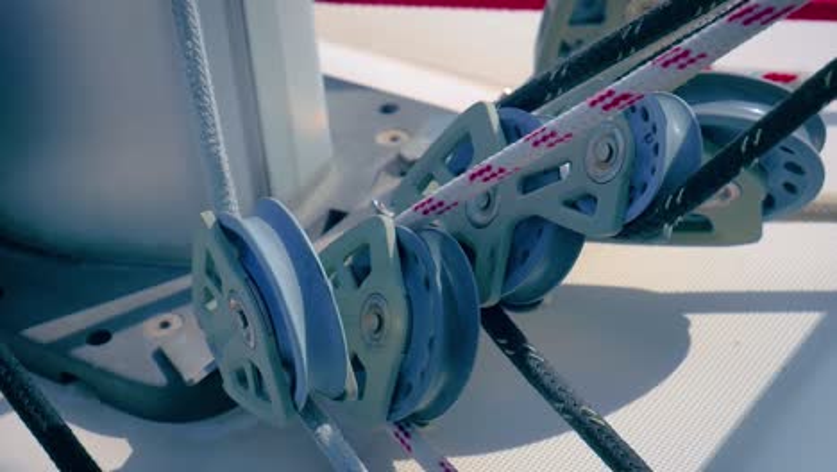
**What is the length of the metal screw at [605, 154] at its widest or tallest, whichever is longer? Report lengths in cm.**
1.8

